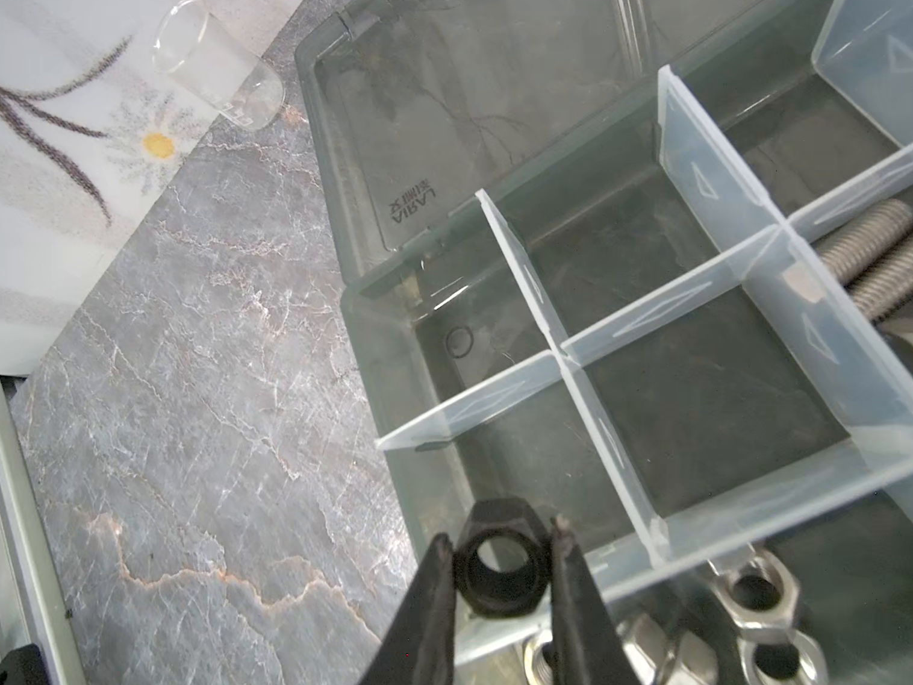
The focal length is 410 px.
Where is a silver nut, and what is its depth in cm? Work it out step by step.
Pixel: (753, 588)
Opposite edges: (728, 613), (793, 575)
Size in pixels = √((793 − 728)² + (613 − 575)²) = 75 px
Real size ≈ 2.3 cm
Distance from the camera = focal length × real size / size in pixels = 410 × 2.3 / 75 = 12.6 cm
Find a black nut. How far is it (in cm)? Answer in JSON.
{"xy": [496, 593], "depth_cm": 9.0}
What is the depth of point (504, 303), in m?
0.199
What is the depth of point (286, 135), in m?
0.284
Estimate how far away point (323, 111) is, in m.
0.276
